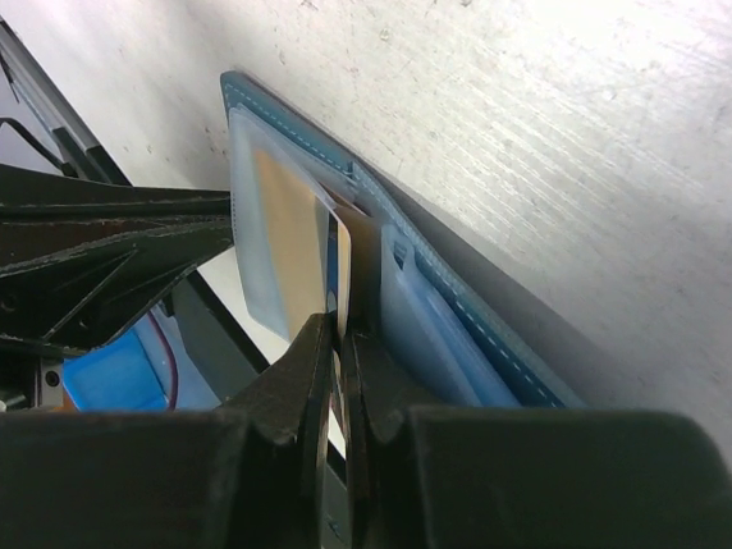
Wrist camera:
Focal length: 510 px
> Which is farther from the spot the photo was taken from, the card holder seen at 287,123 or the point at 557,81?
the card holder seen at 287,123
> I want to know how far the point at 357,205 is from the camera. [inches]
approximately 4.9 inches
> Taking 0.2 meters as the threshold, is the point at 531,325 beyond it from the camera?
no
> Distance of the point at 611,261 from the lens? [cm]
approximately 8.1 centimeters
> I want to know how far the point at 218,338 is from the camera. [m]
approximately 0.331 meters
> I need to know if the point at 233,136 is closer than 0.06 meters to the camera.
no
